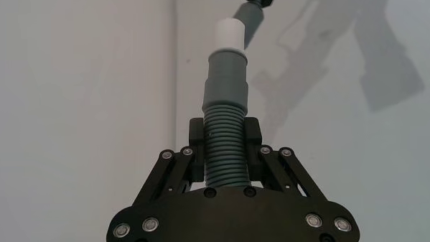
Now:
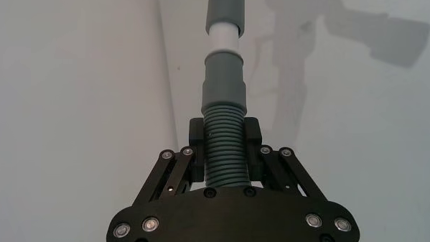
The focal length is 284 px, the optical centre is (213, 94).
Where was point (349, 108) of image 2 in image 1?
[362, 124]
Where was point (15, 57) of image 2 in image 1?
[24, 27]
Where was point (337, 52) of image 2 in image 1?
[356, 63]
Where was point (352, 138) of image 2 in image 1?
[362, 155]
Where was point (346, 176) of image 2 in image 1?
[351, 194]
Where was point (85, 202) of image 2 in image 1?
[75, 185]
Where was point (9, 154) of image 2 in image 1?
[4, 125]
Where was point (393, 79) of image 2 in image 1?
[414, 99]
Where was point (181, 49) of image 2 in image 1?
[194, 42]
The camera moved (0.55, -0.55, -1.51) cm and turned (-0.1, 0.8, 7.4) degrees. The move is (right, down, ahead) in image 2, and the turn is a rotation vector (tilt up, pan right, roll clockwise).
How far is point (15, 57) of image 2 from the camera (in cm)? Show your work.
Same point in image 1: (24, 27)
Lens distortion: small
Without the rotation = (24, 27) rotated by (0.1, -0.8, -7.4) degrees = (11, 51)
Parallax in y = 51 - 57 = -6 px, too small to triangulate
Depth ~ 39.1 cm
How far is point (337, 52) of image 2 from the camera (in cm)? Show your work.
Same point in image 1: (356, 63)
Lens distortion: small
Without the rotation = (356, 63) rotated by (0.1, -0.8, -7.4) degrees = (346, 45)
Parallax in x = 346 - 337 = 9 px, too small to triangulate
Depth ~ 36.5 cm
